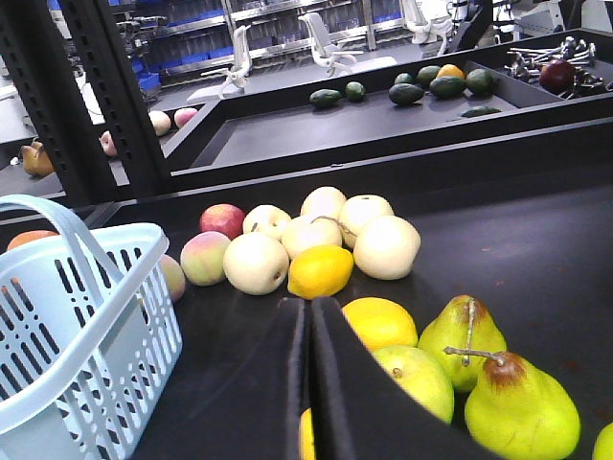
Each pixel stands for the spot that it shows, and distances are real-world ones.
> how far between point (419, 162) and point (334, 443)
29.6 in
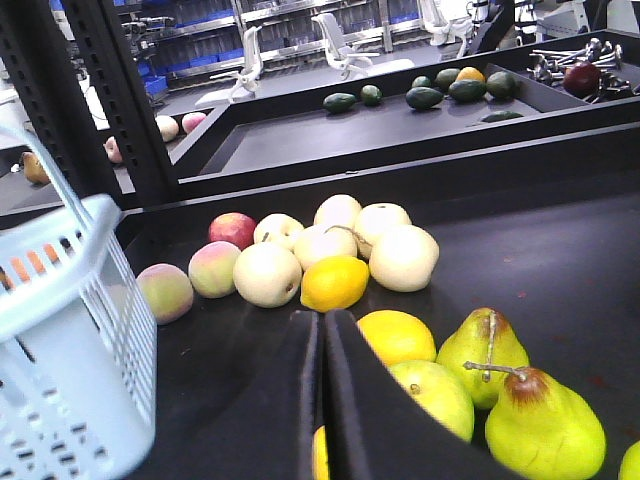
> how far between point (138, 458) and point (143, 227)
20.6 in
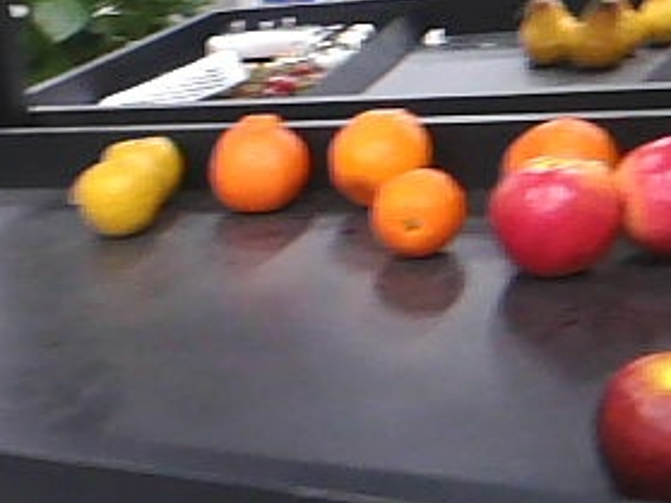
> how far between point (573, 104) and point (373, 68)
21.3 in
